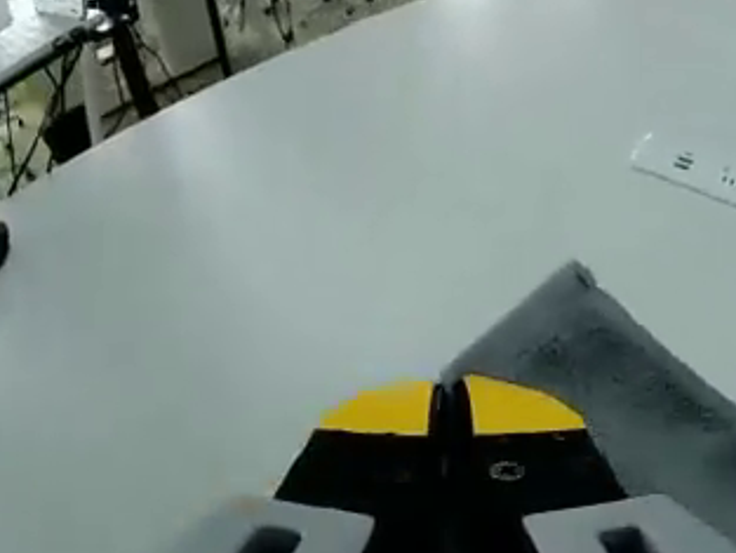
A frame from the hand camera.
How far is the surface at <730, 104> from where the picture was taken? The surface at <730, 104> sits about 358 millimeters away.
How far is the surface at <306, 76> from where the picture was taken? The surface at <306, 76> sits about 526 millimeters away.
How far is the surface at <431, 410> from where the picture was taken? The surface at <431, 410> sits about 104 millimeters away.
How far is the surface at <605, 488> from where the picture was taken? The surface at <605, 488> sits about 73 millimeters away.
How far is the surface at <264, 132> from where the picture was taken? The surface at <264, 132> sits about 448 millimeters away.
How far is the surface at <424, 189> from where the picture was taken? The surface at <424, 189> sits about 351 millimeters away.
